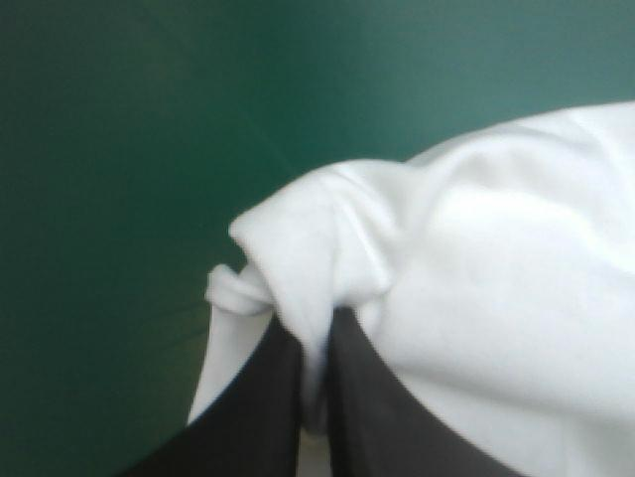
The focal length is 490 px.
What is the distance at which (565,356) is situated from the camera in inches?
5.04

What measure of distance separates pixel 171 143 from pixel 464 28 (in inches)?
3.97

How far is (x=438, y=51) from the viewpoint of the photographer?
14.7 cm

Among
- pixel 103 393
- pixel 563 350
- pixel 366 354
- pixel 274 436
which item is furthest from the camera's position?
pixel 103 393

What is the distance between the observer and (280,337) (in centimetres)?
9.9

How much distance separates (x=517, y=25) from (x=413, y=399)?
0.113m

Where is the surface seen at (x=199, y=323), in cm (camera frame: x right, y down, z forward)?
(-3.9, 3.7, 16.7)

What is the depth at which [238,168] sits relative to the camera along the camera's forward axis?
16.3 centimetres

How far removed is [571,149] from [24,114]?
0.605 feet

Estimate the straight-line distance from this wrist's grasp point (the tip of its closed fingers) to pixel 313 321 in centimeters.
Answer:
1.6

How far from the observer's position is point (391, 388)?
8.2 centimetres

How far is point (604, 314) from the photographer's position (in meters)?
0.127

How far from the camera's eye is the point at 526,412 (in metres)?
0.134

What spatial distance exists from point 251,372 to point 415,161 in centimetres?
8.4

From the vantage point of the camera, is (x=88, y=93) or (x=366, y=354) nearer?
(x=366, y=354)

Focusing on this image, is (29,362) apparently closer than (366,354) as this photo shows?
No

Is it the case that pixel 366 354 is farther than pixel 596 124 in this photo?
No

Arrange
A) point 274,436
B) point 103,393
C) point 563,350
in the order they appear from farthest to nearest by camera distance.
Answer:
point 103,393
point 563,350
point 274,436

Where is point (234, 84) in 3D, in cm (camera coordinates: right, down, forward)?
(-2.6, -4.3, 16.3)

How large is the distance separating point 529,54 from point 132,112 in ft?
0.424

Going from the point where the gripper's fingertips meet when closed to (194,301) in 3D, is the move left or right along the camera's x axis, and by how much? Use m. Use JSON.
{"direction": "left", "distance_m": 0.042}

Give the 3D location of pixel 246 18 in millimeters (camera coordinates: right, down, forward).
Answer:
(-22, -64, 161)

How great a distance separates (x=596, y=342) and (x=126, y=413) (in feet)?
0.491

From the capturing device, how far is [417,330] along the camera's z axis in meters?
0.132

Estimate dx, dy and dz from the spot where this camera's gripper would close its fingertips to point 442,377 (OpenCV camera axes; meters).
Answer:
(0.033, 0.013, 0.015)

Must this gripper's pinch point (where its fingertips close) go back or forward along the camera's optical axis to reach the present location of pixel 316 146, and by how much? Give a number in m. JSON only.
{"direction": "forward", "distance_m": 0.036}

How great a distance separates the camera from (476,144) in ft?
0.438
